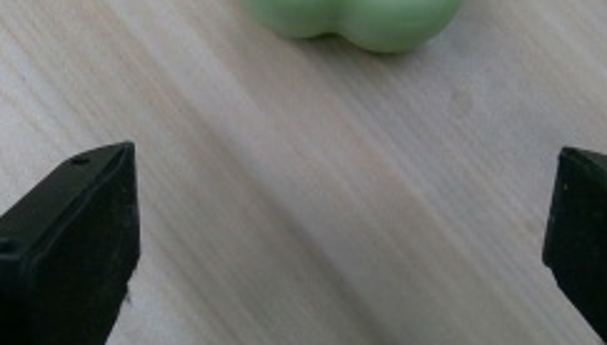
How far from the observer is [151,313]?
13.3cm

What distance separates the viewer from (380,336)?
0.449ft

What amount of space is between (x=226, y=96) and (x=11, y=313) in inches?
3.31

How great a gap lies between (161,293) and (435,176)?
74mm

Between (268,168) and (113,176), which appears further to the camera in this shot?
(268,168)

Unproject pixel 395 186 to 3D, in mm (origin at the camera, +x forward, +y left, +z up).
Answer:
(139, -23, -3)

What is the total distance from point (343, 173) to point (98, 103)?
6.4 centimetres

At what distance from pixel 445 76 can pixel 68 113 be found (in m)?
0.097

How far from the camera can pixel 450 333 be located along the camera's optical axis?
0.453 feet

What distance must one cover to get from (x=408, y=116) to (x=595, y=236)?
0.208 ft

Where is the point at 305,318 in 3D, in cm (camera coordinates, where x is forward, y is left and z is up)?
(13.6, -0.1, -3.5)

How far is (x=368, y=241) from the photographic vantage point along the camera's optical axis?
138 mm

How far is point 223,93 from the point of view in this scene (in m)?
0.137

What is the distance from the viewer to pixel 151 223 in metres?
0.134

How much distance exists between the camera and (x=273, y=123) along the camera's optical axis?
0.138 meters

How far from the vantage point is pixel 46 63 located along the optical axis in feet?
0.442

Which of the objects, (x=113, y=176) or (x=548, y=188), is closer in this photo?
(x=113, y=176)

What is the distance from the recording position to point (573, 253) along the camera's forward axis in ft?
0.295

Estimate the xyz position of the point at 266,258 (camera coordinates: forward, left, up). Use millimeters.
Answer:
(136, 9, -21)

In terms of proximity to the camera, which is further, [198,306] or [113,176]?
[198,306]

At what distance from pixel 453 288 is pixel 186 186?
0.234 ft
